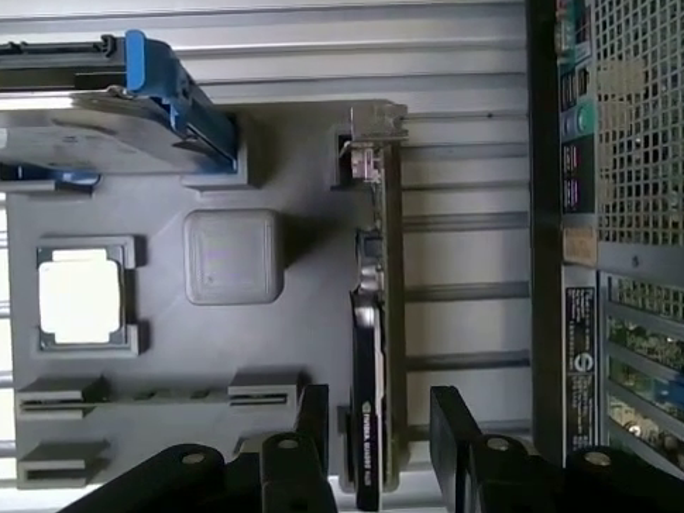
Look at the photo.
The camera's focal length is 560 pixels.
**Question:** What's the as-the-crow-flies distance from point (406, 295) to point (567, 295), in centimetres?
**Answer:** ~8.5 centimetres

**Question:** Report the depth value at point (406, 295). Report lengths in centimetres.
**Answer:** It's about 31.5 centimetres away.

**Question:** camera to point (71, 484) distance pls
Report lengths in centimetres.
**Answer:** I'd say 29.0 centimetres.

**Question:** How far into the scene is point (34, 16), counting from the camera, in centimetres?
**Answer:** It's about 30.5 centimetres away.

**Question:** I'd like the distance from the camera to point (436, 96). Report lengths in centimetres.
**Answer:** About 30.8 centimetres.

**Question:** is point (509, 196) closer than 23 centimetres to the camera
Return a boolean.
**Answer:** False

